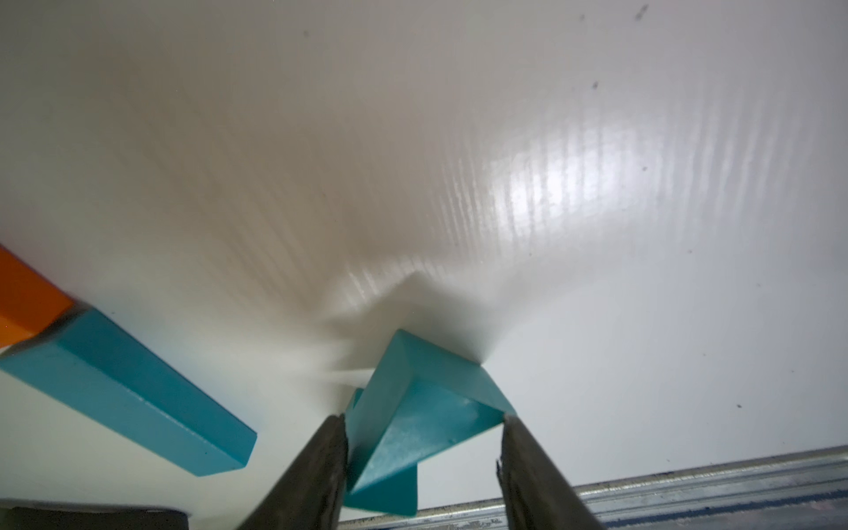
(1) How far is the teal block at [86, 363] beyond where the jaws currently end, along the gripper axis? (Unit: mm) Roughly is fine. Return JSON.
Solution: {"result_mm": 10}
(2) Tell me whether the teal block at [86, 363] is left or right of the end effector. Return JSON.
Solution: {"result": "left"}
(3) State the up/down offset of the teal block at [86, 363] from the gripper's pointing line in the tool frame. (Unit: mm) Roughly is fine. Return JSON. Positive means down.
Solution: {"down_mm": -17}
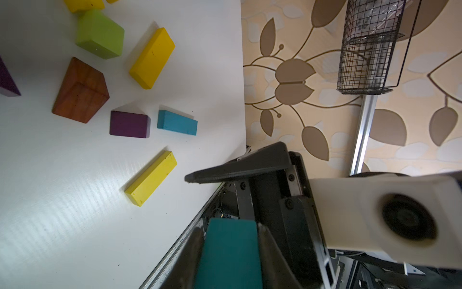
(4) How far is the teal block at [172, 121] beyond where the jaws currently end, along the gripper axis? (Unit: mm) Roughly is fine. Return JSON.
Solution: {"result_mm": 200}
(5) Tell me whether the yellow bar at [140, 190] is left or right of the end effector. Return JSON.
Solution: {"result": "left"}
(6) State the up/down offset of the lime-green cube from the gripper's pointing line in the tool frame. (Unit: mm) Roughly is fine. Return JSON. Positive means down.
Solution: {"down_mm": -107}
